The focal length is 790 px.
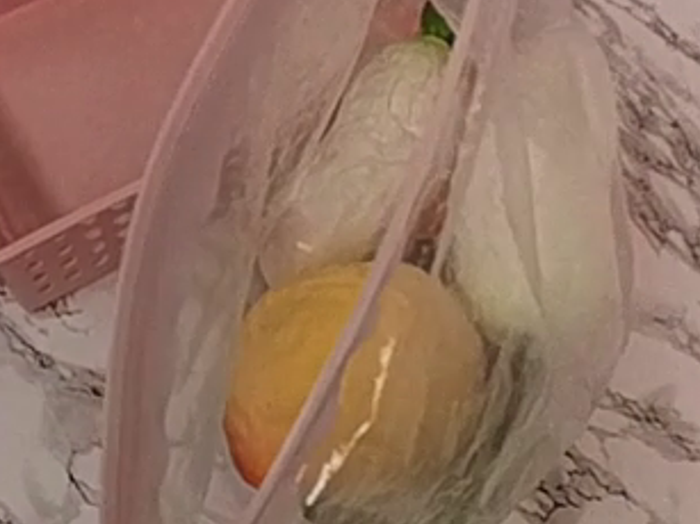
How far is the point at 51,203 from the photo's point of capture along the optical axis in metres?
0.390

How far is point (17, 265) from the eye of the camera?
309 mm

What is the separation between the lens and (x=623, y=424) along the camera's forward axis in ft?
1.303

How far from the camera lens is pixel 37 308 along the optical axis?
0.366m

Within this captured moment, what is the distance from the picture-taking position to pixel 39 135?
406 mm

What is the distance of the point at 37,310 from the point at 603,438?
29.8 centimetres

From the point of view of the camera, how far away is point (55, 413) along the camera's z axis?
351 millimetres

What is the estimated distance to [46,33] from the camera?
0.435 metres

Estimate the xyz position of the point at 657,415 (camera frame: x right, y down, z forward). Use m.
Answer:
(0.170, 0.079, 0.403)

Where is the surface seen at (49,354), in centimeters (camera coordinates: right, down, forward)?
(-14.6, 4.4, 36.2)

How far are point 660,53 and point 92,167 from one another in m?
0.381

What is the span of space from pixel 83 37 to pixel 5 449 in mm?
245

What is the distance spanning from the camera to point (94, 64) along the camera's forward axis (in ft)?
1.410

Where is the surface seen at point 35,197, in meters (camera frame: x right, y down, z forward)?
(-0.164, -0.036, 0.390)

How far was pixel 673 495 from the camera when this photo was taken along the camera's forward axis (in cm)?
38.7
